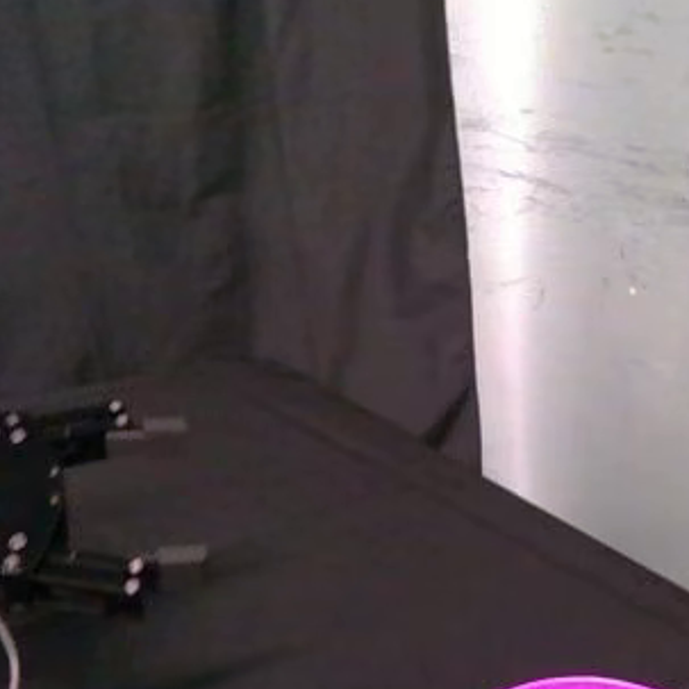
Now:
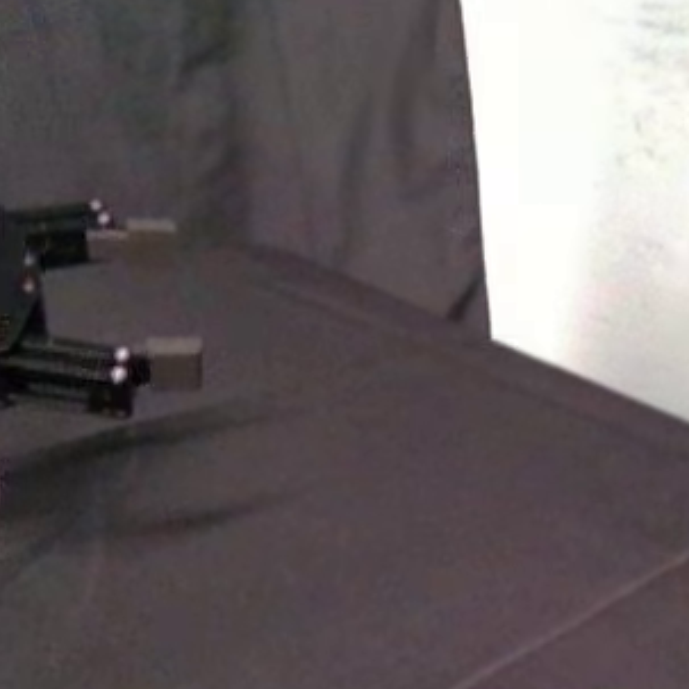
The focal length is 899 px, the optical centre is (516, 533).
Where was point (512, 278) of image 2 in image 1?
[502, 379]
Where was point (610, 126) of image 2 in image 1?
[596, 250]
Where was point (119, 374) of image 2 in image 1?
[133, 585]
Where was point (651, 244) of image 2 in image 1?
[633, 361]
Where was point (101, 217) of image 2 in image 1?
[119, 418]
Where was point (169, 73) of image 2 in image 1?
[181, 204]
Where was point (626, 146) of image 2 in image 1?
[610, 270]
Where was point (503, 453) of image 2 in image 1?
[483, 607]
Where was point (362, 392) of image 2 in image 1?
[354, 534]
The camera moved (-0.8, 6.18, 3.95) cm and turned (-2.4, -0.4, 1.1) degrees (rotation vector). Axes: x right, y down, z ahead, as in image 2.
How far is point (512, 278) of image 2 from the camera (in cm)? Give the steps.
Match in image 1: (502, 379)
Lens distortion: small
With the camera's turn undone = (502, 379) rotated by (2.4, 0.4, -1.1) degrees = (505, 340)
Shift in y = 340 - 278 = 62 px
Pixels from centre = 340 - 533 = -193 px
Depth = (focal length * move down - pixels from centre * move ahead) / shift = (899 * 6.18 - (-193) * 3.95) / 62 = (5555.82 - (-762.35)) / 62 = 6318.17 / 62 = 101.9 cm
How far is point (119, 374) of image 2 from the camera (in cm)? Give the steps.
Match in image 1: (133, 585)
Lens distortion: small
With the camera's turn undone = (133, 585) rotated by (2.4, 0.4, -1.1) degrees = (142, 554)
Shift in y = 554 - 374 = 180 px
Pixels from centre = 554 - 533 = 21 px
Depth = (focal length * move down - pixels from centre * move ahead) / shift = (899 * 6.18 - 21 * 3.95) / 180 = (5555.82 - 82.95) / 180 = 5472.87 / 180 = 30.4 cm
